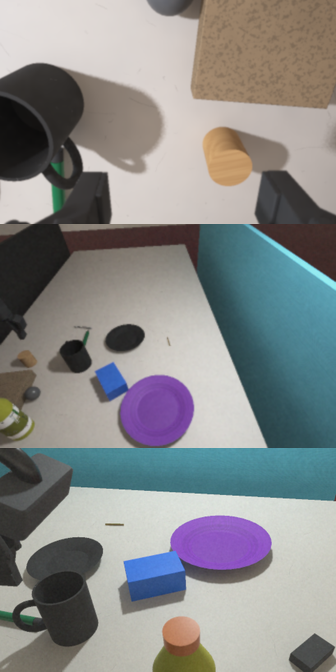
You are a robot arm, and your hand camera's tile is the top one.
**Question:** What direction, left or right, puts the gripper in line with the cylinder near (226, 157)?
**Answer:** right

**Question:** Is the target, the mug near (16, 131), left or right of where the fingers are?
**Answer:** left

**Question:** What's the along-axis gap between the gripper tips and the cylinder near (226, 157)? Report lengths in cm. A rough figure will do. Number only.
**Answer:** 12

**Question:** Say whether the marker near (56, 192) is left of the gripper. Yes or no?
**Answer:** yes

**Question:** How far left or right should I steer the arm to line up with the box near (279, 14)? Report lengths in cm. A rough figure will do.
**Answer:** right 8

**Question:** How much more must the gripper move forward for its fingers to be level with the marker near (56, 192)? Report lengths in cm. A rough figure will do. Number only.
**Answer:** 16

